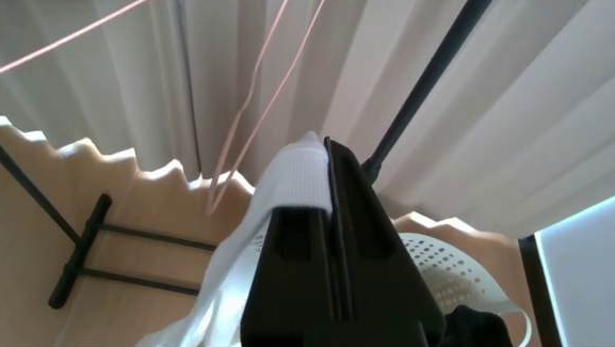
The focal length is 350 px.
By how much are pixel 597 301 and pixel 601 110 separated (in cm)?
69.4

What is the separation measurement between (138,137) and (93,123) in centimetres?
16.9

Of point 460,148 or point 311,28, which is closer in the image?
point 311,28

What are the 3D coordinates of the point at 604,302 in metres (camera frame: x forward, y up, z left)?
(1.164, -0.417, -0.960)

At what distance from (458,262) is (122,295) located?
1116 millimetres

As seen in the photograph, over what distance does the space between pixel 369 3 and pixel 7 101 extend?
127.0cm

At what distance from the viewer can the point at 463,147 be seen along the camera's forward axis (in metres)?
1.06

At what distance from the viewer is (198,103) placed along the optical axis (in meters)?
1.00

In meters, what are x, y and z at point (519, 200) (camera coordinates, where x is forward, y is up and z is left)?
(1.278, -0.095, -0.761)

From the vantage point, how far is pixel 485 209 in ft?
4.50

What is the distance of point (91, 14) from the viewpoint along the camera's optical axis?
81.5 centimetres

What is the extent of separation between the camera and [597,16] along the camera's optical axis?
684 mm

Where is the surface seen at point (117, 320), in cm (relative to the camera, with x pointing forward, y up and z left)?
(109.7, -47.4, 61.2)

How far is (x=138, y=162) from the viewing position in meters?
1.31

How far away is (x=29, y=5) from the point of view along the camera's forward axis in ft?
2.64

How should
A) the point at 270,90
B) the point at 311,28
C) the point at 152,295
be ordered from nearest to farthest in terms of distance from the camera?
the point at 311,28 → the point at 270,90 → the point at 152,295

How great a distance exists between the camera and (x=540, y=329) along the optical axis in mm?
1379

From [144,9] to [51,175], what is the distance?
872 mm

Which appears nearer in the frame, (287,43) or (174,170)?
(287,43)

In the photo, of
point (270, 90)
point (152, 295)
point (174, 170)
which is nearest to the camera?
point (270, 90)

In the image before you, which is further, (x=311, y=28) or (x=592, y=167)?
(x=592, y=167)

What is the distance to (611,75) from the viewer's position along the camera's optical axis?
79.3 cm

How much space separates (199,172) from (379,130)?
2.309 ft
